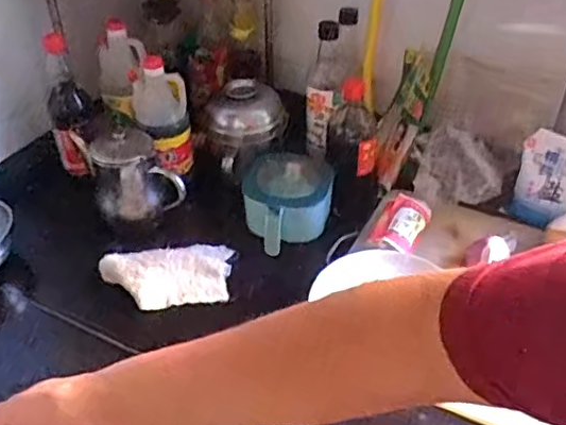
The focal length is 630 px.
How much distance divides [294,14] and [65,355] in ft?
2.179

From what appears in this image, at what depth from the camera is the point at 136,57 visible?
40.22 inches

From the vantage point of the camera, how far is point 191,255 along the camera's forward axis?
844 mm

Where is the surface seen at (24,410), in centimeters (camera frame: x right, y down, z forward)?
(-17.1, 13.1, 41.8)

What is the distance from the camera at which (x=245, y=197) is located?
902mm

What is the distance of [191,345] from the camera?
39.3cm

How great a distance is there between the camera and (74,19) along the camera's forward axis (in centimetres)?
96.1

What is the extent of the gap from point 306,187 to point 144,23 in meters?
0.400

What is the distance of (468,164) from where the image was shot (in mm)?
942

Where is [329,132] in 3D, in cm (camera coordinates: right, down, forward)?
(7.5, -12.9, 100.0)

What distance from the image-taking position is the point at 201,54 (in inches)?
41.03

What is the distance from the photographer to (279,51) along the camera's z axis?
112.7 cm

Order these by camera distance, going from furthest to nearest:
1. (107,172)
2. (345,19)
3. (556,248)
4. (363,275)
(345,19), (107,172), (363,275), (556,248)

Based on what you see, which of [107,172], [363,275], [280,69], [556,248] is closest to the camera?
[556,248]

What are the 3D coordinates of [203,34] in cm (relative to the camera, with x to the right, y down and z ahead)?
(-14.1, -31.5, 110.1)

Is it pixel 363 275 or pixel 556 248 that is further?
pixel 363 275

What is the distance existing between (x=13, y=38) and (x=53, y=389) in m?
0.727

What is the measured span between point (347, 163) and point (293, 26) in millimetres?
267

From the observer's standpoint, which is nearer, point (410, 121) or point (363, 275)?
point (363, 275)

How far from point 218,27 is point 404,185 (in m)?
0.426

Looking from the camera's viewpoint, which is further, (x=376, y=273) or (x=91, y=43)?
(x=91, y=43)

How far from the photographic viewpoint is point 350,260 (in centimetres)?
82.1

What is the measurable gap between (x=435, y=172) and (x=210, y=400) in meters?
0.670
